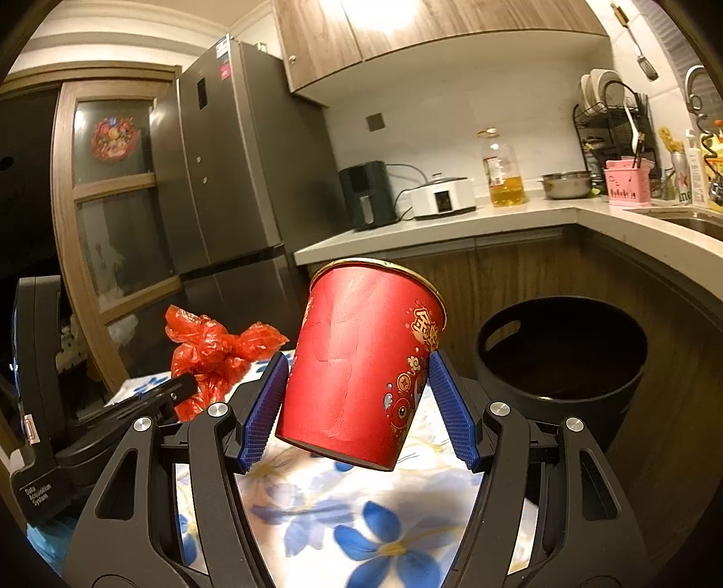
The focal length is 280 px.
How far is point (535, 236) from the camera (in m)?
0.694
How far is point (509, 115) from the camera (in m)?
0.994
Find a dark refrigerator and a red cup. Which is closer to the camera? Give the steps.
Dark refrigerator: pixel (249, 188), depth ≈ 85.5 cm
Red cup: pixel (373, 325), depth ≈ 10.7 cm
Compare the depths: 10.7 < 85.5
Closer: red cup
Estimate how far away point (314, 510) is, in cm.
19.5
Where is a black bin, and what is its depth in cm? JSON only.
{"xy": [573, 358], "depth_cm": 31.8}
